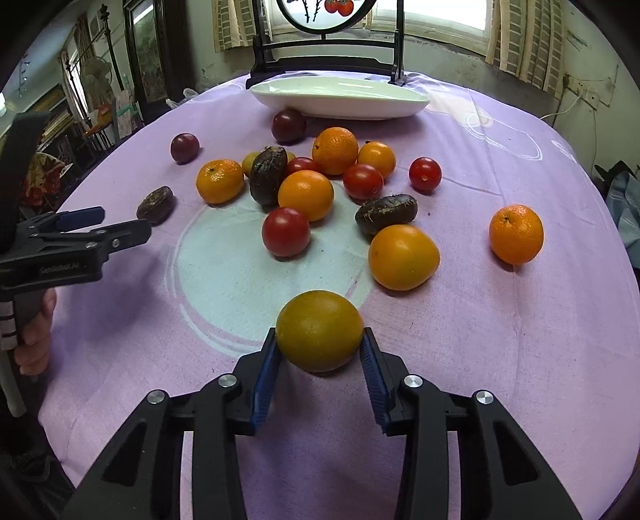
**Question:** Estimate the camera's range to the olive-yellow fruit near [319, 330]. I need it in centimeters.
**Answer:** 10 cm

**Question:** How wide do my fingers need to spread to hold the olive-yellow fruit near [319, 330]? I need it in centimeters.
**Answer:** 4 cm

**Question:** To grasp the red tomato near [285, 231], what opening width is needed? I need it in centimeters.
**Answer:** 3 cm

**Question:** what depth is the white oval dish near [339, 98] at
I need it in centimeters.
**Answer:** 20 cm

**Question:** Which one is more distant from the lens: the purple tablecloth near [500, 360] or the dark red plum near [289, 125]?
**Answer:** the dark red plum

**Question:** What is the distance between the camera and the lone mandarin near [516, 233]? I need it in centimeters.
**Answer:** 12 cm

